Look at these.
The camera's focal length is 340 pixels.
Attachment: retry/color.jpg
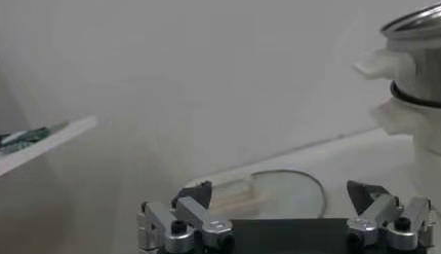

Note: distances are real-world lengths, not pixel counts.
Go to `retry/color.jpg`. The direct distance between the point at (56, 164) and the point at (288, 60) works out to 59 cm.
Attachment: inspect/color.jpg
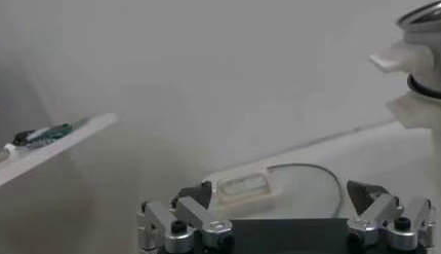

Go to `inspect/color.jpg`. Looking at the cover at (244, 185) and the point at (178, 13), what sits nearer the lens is the cover at (244, 185).
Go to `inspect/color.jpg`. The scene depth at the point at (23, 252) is 101 cm.
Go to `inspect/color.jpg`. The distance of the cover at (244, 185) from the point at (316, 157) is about 16 cm.
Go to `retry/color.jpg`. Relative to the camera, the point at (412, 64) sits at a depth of 29 cm.
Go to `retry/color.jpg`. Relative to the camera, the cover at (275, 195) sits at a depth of 56 cm.
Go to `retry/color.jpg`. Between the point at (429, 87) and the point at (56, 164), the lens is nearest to the point at (429, 87).
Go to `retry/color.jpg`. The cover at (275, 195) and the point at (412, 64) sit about 33 cm from each other.
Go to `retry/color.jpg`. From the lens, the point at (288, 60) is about 66 cm away.
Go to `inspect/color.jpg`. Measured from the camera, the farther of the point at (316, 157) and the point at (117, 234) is the point at (117, 234).
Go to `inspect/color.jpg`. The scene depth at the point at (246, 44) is 68 cm.
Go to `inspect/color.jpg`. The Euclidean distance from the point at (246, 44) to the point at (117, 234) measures 59 cm.
